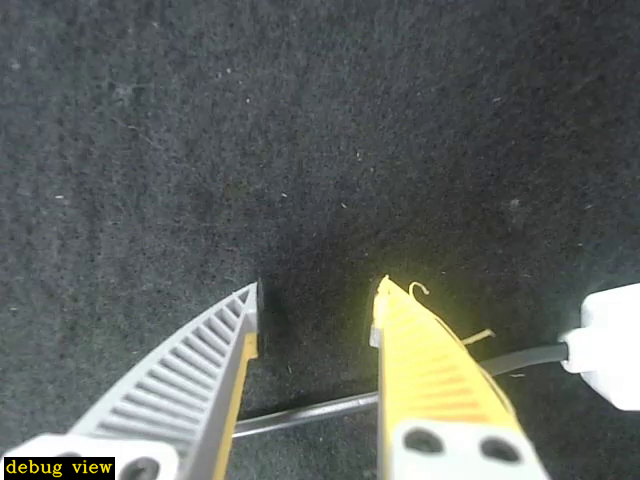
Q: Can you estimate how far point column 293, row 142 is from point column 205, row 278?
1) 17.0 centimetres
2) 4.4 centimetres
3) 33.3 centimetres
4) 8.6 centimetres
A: 2
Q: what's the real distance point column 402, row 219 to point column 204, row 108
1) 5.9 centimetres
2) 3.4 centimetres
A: 1
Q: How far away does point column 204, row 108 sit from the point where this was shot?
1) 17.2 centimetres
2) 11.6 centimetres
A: 2
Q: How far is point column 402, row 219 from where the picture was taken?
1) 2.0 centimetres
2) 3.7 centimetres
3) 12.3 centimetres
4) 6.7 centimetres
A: 3
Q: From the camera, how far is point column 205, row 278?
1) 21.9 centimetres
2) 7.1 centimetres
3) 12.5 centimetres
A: 3
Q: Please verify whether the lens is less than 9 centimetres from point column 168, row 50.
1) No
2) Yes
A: 1
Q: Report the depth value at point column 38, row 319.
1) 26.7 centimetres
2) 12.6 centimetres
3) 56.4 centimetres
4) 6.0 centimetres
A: 2
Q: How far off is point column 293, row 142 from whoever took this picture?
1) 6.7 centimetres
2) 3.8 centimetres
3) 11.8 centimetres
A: 3
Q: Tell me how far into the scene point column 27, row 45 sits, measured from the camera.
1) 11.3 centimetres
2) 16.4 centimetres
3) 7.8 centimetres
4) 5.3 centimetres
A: 1
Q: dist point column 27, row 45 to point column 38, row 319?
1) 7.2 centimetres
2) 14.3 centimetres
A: 1
